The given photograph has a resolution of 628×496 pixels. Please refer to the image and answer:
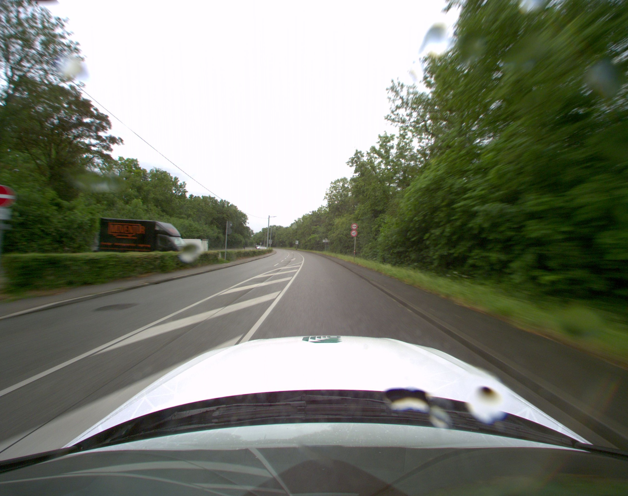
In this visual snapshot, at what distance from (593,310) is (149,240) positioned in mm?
20846

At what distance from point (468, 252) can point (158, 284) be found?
12.3 metres

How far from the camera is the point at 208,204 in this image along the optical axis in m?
67.9

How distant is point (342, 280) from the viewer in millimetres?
10849

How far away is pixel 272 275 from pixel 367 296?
6.88m

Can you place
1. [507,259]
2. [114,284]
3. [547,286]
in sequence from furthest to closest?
[114,284], [507,259], [547,286]

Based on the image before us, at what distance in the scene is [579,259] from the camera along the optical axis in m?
4.84

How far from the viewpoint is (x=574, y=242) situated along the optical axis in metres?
4.97

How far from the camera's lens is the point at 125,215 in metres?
32.6

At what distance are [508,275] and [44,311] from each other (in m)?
12.7

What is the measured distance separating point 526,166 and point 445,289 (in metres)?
3.54

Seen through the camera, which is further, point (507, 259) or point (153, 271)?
point (153, 271)

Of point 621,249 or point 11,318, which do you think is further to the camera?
point 11,318

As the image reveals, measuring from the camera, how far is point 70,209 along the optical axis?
2048 centimetres

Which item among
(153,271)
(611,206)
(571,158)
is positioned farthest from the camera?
(153,271)

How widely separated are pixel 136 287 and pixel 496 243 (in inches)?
500

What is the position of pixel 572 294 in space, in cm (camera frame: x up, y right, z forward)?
(-110, 589, 545)

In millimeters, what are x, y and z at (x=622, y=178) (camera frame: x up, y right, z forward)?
(1336, 6043, 4671)

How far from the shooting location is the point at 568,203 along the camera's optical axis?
471 cm

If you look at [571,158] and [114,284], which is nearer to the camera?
[571,158]

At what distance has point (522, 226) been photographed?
6560 mm

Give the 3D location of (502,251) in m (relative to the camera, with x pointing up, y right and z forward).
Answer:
(-0.17, 5.91, 7.54)

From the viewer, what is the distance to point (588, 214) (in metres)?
4.25
